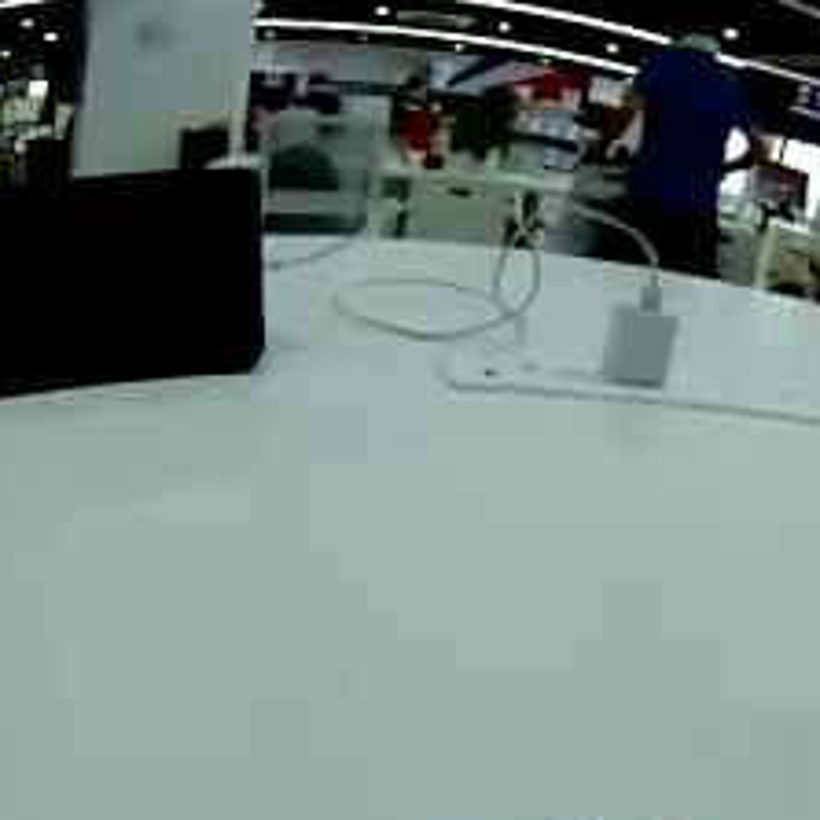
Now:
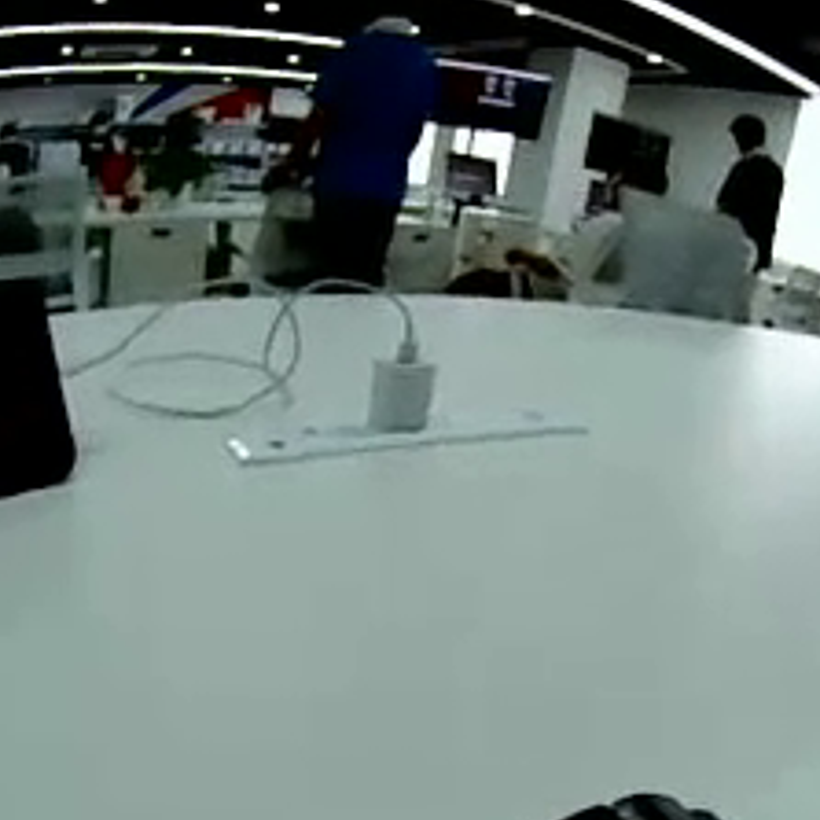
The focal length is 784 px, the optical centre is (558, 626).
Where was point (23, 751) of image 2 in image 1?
[70, 613]
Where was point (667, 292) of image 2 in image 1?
out of view
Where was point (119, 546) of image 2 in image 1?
[275, 439]
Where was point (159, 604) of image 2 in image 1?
[288, 501]
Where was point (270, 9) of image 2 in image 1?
out of view
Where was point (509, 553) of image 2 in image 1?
[710, 527]
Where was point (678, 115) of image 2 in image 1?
out of view
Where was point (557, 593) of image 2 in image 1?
[751, 581]
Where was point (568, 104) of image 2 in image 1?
out of view
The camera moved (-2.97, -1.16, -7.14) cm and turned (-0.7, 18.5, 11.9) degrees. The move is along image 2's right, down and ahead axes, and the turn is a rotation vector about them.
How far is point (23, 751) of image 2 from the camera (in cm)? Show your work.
In image 1: (70, 613)
Lens distortion: too large to triangulate
Estimated depth ≈ 23.5 cm
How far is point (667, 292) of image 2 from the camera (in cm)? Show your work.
In image 1: out of view, so can't triangulate
Estimated depth ≈ 162.2 cm
